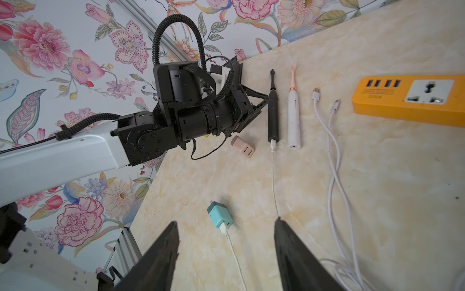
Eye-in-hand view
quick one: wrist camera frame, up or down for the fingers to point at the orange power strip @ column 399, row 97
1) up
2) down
1
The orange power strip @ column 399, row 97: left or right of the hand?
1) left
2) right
2
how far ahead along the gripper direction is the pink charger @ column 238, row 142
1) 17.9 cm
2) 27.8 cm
2
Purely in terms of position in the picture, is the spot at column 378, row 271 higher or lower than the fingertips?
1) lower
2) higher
1
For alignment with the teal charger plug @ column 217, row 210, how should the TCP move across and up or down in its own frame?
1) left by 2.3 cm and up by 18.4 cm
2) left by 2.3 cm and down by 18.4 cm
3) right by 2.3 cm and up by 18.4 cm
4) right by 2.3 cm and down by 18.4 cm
2
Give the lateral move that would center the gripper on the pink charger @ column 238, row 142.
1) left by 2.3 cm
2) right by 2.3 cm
2
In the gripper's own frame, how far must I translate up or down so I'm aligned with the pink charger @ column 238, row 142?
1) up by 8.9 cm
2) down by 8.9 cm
2
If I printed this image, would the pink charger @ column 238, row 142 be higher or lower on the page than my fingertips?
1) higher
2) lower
1
